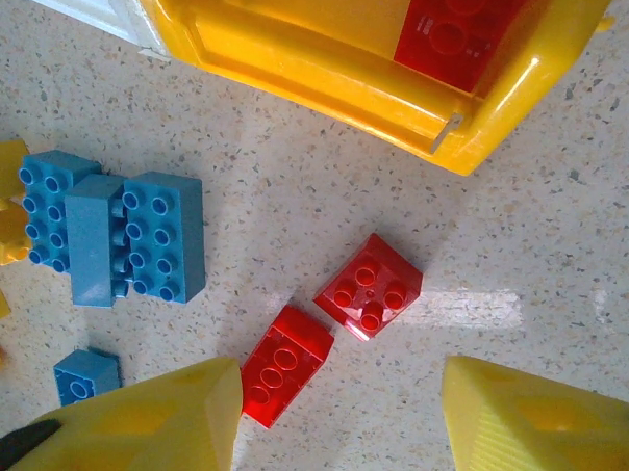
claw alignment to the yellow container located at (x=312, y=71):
left: 0.9 cm, then up: 5.9 cm
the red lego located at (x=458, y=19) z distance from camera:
13.2 cm
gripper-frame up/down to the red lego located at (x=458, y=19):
up: 7.4 cm
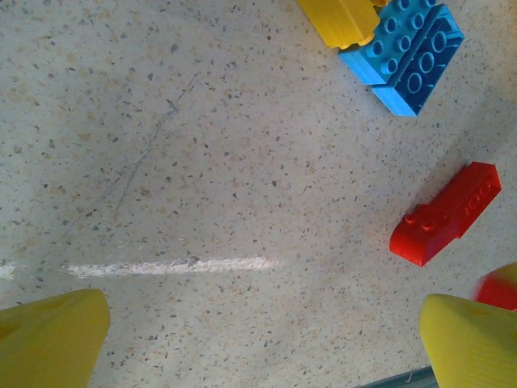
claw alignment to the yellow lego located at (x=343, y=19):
right: 4.2 cm, then up: 8.0 cm
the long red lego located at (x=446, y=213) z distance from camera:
25.4 cm
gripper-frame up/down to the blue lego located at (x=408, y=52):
up: 6.2 cm
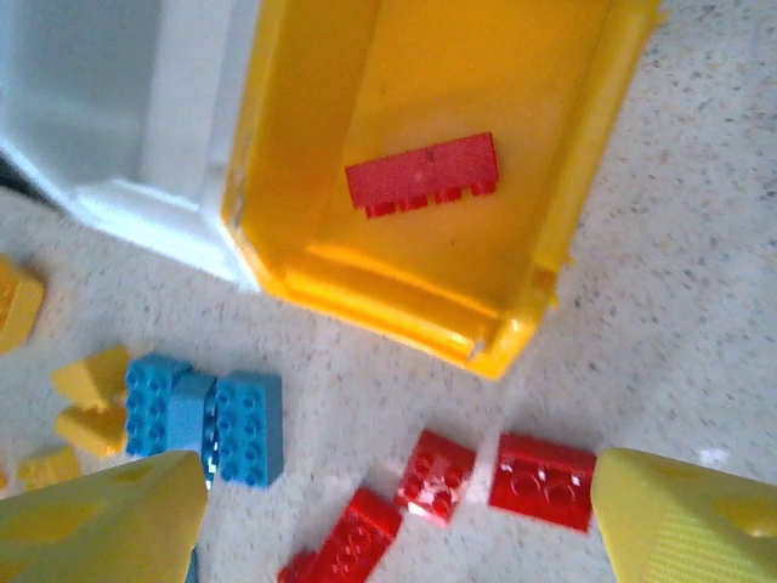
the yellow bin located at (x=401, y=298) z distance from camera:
20.6 cm
